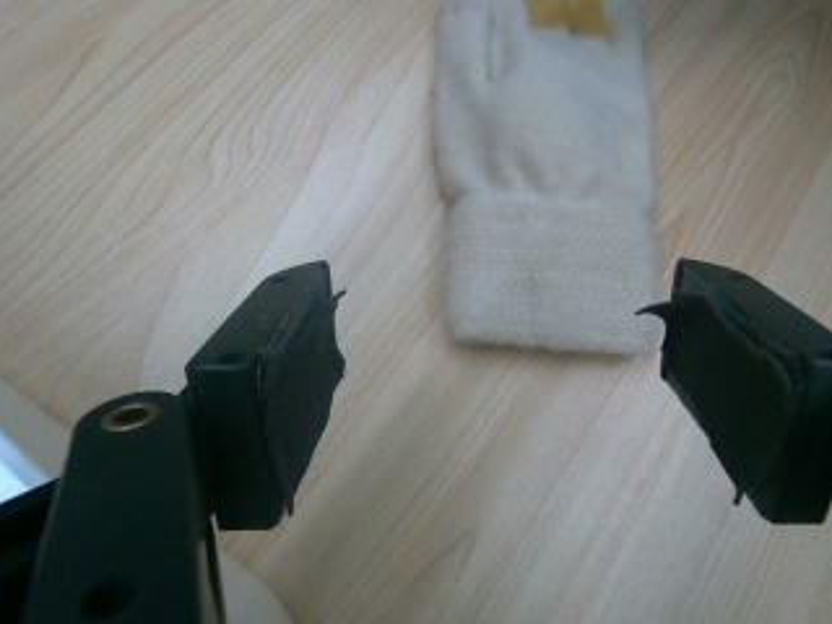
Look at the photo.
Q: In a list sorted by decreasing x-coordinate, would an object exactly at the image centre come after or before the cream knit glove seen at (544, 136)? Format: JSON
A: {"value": "after"}
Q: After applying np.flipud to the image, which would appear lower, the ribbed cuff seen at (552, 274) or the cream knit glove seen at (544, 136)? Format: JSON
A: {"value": "the cream knit glove"}
